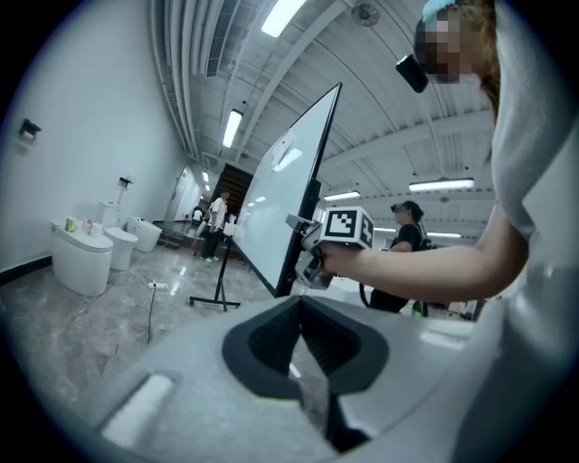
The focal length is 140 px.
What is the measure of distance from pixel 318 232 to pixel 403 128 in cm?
223.9

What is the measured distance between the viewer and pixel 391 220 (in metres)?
4.457

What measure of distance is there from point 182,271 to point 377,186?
14.089 ft

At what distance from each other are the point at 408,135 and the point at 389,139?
11.23 inches

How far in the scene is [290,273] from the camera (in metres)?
0.317

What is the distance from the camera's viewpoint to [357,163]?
94.29 inches

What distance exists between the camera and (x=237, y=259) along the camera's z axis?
3586 millimetres

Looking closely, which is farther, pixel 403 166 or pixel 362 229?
pixel 403 166

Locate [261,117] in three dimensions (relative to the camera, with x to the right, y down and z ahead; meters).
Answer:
(-0.556, -1.897, 1.893)

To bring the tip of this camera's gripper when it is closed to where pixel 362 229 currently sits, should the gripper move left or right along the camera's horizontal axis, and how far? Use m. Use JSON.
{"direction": "right", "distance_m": 0.099}

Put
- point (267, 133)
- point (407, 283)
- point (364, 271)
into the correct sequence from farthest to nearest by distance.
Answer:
point (267, 133) → point (364, 271) → point (407, 283)

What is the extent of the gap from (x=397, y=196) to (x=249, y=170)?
4.098 metres

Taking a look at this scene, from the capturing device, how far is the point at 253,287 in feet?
7.361

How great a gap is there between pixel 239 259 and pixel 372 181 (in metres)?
3.960

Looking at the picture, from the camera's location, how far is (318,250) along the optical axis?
9.70 inches

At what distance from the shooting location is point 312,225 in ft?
0.859

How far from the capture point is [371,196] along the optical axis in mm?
3491

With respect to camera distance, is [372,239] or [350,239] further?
[372,239]

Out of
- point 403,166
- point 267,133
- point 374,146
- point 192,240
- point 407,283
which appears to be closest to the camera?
point 407,283

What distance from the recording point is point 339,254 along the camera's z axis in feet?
0.735

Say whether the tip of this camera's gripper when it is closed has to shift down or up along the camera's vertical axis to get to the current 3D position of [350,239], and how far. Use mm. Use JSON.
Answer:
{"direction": "up", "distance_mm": 38}

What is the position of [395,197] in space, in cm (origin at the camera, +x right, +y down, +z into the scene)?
(257.4, -79.9, 296.8)

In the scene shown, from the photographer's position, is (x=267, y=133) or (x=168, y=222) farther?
(x=168, y=222)

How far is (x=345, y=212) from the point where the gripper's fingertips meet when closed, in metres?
0.156

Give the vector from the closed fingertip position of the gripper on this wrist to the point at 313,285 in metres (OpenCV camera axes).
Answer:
(0.029, 0.059, 0.147)

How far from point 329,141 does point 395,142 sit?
1081mm

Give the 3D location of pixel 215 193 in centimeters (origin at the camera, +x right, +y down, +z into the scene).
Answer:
(-265.3, -117.7, 413.7)
